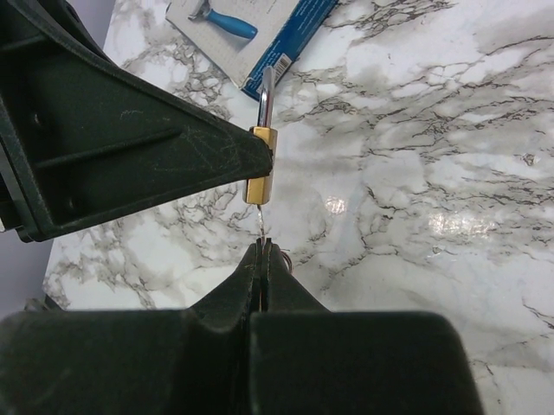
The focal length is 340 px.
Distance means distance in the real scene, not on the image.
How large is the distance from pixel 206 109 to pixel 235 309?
32.2 centimetres

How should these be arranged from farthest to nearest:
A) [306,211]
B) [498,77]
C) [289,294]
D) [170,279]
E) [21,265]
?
1. [21,265]
2. [170,279]
3. [306,211]
4. [498,77]
5. [289,294]

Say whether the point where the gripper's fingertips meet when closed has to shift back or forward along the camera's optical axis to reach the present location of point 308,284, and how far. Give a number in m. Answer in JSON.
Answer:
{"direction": "forward", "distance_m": 0.106}

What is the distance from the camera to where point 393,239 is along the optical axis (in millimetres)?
222

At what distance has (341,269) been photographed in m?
0.241

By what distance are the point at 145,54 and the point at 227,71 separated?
0.782 feet

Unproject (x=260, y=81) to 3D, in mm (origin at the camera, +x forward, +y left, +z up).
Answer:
(289, 16, 109)

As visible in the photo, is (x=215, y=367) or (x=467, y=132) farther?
(x=467, y=132)

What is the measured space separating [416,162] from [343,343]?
0.212m

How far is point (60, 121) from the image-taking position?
0.119 m

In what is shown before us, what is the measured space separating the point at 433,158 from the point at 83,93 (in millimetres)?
193

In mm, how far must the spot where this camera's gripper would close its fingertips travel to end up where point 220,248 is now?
177

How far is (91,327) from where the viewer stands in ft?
0.110

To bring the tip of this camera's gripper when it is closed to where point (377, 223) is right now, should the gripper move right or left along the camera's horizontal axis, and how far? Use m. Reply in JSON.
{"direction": "right", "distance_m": 0.073}

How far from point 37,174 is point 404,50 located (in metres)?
0.235

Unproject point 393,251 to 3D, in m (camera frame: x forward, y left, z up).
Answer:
(0.221, -0.074, -0.027)

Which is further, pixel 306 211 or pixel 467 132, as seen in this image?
pixel 306 211

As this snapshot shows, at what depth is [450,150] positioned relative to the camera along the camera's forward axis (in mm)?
210

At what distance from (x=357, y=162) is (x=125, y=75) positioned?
171 mm

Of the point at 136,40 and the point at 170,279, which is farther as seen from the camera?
the point at 136,40

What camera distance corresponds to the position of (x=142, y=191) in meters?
0.127

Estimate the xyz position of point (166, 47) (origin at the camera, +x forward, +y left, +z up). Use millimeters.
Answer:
(440, 147, 211)

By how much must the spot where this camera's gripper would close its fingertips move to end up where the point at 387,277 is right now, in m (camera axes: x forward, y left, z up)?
(0.072, -0.076, -0.024)

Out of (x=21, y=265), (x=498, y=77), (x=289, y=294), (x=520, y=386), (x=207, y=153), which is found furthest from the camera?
(x=21, y=265)

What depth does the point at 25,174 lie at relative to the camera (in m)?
0.109

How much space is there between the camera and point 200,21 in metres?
0.345

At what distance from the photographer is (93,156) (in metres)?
0.119
